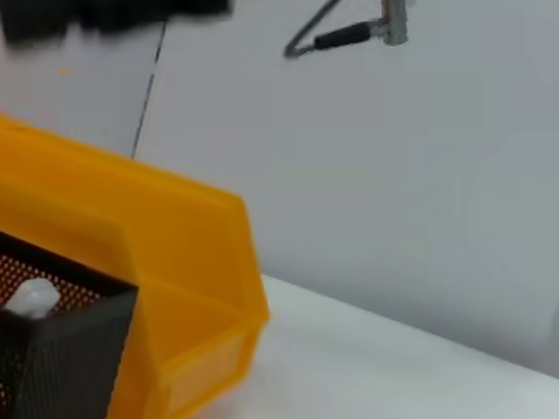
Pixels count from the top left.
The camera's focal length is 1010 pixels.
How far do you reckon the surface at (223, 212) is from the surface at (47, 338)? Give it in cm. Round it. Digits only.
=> 23
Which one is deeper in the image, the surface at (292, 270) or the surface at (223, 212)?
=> surface at (292, 270)
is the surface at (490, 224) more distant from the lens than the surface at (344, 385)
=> Yes.
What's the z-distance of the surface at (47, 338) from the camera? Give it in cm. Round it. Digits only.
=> 33
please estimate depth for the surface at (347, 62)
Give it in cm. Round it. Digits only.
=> 88
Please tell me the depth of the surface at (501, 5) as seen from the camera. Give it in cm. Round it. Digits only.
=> 84
